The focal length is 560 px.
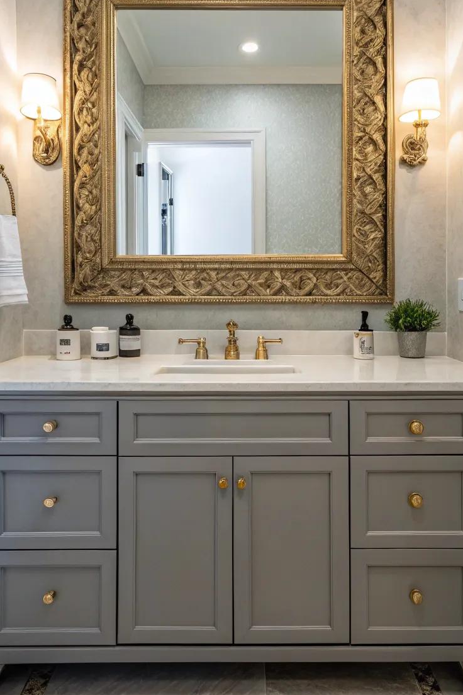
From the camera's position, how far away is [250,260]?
206 centimetres

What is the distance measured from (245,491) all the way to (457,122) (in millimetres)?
1457

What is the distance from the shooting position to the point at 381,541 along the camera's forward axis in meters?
1.62

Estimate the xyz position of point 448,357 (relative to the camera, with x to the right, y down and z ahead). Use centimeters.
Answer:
(80, 3, 206)

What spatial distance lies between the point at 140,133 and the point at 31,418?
43.4 inches

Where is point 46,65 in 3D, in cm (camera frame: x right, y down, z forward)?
(-70, -106, 200)

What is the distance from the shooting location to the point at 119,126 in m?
2.02

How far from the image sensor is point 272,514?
1615mm

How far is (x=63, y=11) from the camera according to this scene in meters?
1.97

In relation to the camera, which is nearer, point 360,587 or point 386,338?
point 360,587

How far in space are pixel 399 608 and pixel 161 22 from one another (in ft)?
6.93

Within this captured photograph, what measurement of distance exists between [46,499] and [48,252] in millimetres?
930

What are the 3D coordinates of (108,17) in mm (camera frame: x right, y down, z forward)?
(-459, -1228, 1976)

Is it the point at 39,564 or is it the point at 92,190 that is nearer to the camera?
the point at 39,564

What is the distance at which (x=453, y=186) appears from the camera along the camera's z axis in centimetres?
198

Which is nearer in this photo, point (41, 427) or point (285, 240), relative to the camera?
point (41, 427)

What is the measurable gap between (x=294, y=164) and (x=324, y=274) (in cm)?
43

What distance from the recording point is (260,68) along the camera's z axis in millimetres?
1982

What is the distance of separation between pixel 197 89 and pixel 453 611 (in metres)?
1.88

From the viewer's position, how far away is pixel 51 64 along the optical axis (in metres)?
2.01

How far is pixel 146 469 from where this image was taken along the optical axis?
160 centimetres
